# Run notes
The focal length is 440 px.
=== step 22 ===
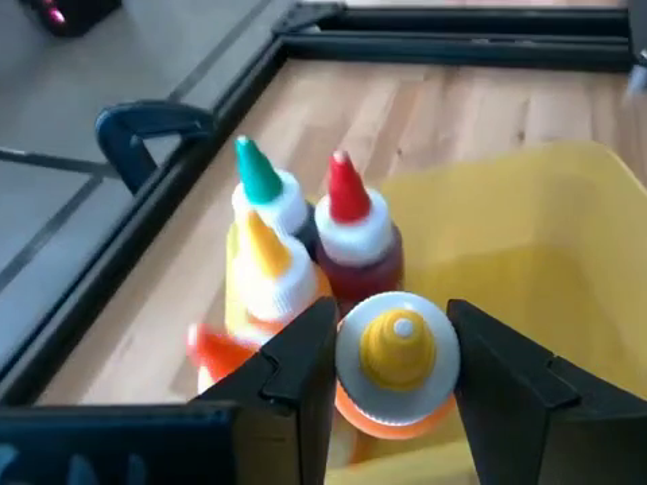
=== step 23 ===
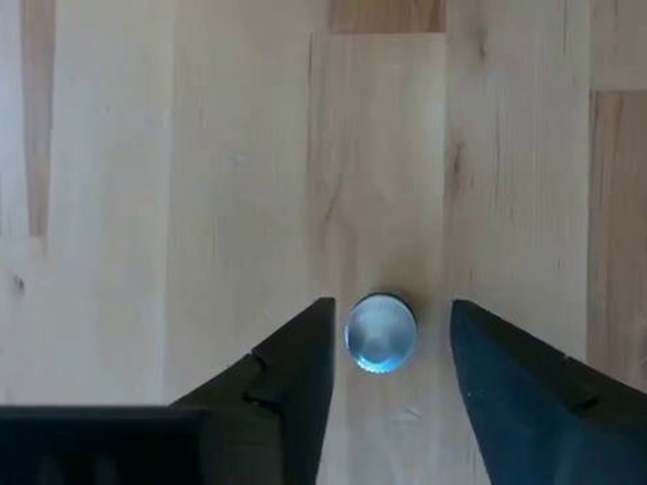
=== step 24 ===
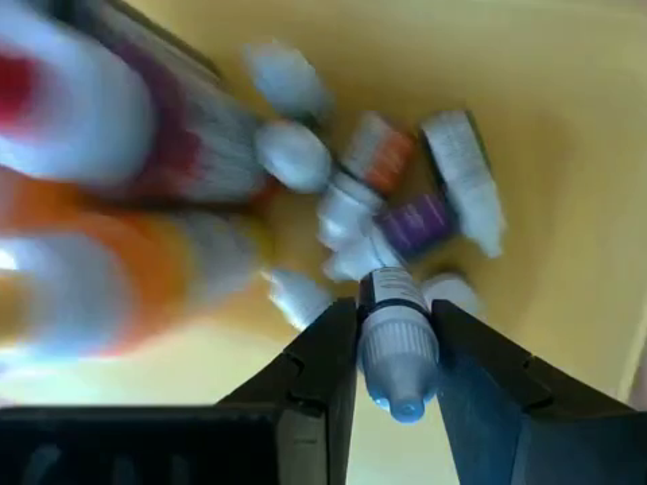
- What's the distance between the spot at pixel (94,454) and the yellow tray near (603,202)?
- 16.6 centimetres.
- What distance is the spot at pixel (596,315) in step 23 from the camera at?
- 12.6 centimetres.
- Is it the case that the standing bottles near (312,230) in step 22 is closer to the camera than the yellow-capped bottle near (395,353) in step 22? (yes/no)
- No.
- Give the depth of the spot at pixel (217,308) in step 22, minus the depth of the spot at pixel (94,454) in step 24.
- 23.2 centimetres.
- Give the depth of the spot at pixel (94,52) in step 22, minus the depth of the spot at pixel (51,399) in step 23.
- 255.4 centimetres.
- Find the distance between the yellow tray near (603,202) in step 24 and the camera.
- 14.8 centimetres.
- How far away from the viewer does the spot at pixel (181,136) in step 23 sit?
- 15.3 centimetres.
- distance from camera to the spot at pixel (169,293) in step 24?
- 11.8 centimetres.
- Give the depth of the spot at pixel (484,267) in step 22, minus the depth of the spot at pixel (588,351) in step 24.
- 9.5 centimetres.
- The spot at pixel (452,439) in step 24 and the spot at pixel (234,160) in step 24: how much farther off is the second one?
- 5.6 centimetres.
